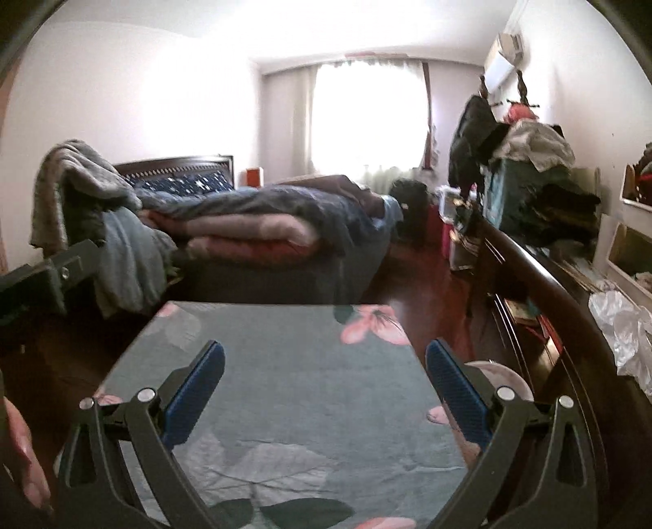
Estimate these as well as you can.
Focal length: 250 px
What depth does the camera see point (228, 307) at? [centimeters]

roughly 57.3 centimeters

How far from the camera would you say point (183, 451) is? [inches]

roughly 8.7 inches

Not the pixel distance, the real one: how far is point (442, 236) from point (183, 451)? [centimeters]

roughly 281.3 centimeters

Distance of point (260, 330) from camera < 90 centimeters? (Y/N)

Y

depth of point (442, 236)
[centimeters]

roughly 254.6 centimeters

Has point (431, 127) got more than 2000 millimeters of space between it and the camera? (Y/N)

Y

